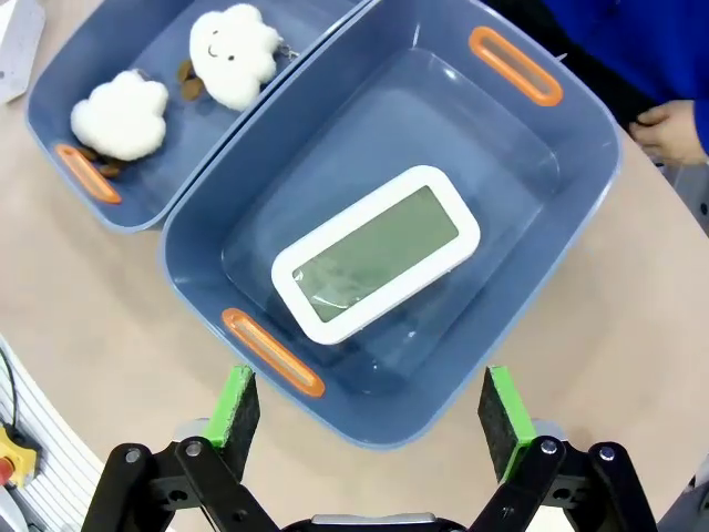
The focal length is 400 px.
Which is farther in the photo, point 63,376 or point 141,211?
point 63,376

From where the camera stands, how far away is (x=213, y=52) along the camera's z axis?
0.896 ft

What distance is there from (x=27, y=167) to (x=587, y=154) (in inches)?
21.43

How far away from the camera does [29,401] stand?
18.69 inches

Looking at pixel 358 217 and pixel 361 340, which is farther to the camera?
pixel 361 340

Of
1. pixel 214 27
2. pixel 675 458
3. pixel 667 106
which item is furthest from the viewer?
pixel 667 106

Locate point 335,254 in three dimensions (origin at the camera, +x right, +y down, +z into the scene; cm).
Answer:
(-1.4, -1.1, 25.9)

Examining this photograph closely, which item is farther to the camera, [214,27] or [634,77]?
[634,77]

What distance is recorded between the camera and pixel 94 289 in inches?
12.70

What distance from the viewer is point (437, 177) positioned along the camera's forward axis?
0.258 meters

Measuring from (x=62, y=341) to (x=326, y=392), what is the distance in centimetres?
27.9

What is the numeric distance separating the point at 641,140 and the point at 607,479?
1.745ft

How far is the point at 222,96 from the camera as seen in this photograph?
0.940 feet

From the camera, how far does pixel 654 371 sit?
310 millimetres

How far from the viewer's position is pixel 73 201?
32.6 centimetres

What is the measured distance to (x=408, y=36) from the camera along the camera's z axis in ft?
0.967

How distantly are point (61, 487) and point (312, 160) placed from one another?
2.151ft

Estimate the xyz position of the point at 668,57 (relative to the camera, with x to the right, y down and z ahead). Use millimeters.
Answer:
(352, -242, 307)

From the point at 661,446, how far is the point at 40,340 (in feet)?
2.159

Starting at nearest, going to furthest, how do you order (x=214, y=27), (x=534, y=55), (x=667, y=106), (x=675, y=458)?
(x=534, y=55) → (x=214, y=27) → (x=675, y=458) → (x=667, y=106)

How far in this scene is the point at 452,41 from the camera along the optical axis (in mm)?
278

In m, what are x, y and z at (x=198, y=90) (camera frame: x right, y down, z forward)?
(-0.131, -0.150, 0.293)

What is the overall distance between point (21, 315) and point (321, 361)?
0.334 metres
